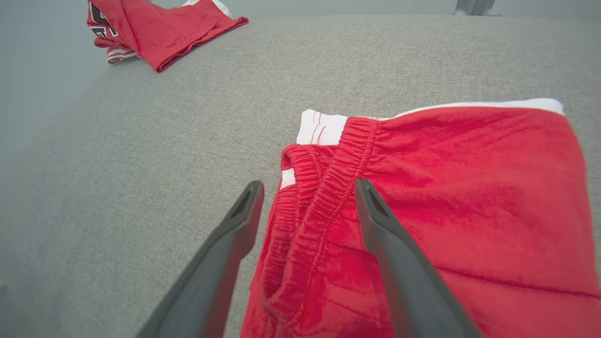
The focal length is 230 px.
the elastic waistband near column 328, row 197 depth (from camera) (centimetres): 11.9
proximity winner the spot at column 120, row 151 vs the spot at column 489, row 236: spot at column 489, row 236
true distance the elastic waistband near column 328, row 197 to the spot at column 489, row 236 (centimetres): 7.7
distance to the spot at column 140, row 105 minus distance to the spot at column 498, row 142 (centimetres): 17.0
depth separation the spot at column 297, row 176 to the spot at column 150, row 96 (centimetres): 16.2
sensor-to-spot at column 286, row 57 distance (centimetres): 27.5
